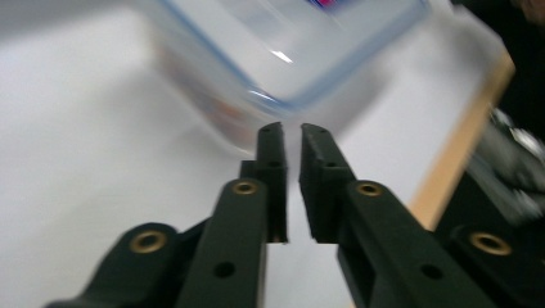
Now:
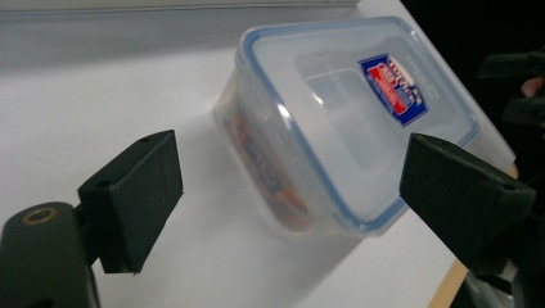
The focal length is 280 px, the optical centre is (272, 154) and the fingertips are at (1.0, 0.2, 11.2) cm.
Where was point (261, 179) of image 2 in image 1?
[206, 105]
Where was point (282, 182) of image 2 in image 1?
[213, 96]
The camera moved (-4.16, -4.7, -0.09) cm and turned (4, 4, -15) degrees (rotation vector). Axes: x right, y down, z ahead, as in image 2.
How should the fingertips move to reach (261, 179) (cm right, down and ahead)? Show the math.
Match in image 1: (206, 105)
Lens distortion: small
Corrected for the turn = (206, 105) rotated by (-4, -4, 15) degrees = (199, 106)
Disparity in y = 106 - 179 = -73 px
Pixels from centre = 106 - 154 = -48 px
Depth = (focal length * move down - pixels from centre * move ahead) / disparity = (280 * (-4.7) - (-48) * (-0.09)) / (-73) = (-1316 - 4.32) / (-73) = -1320.32 / (-73) = 18.1 cm
Right of the camera = (x - centre x) * depth / focal length = (261 - 272) * 18.1 / 280 = -0.7 cm
Down from the camera = (y - centre y) * depth / focal length = (179 - 154) * 18.1 / 280 = 1.6 cm
From the fingertips = (right, down, depth) - fingertips = (-0.7, 1.6, 18.1) - (1.0, 0.2, 11.2) = (-1.7, 1.4, 6.9) cm
Between the fingers? no
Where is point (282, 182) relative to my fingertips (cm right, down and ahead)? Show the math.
Match in image 1: (213, 96)
Lens distortion: small
Corrected for the turn = (213, 96) rotated by (-4, -4, 15) degrees = (208, 99)
Disparity in y = 99 - 182 = -83 px
Pixels from centre = 99 - 154 = -55 px
Depth = (focal length * move down - pixels from centre * move ahead) / disparity = (280 * (-4.7) - (-55) * (-0.09)) / (-83) = (-1316 - 4.95) / (-83) = -1320.95 / (-83) = 15.9 cm
Right of the camera = (x - centre x) * depth / focal length = (282 - 272) * 15.9 / 280 = 0.6 cm
Down from the camera = (y - centre y) * depth / focal length = (182 - 154) * 15.9 / 280 = 1.6 cm
From the fingertips = (right, down, depth) - fingertips = (0.6, 1.6, 15.9) - (1.0, 0.2, 11.2) = (-0.4, 1.4, 4.7) cm
Between the fingers? no
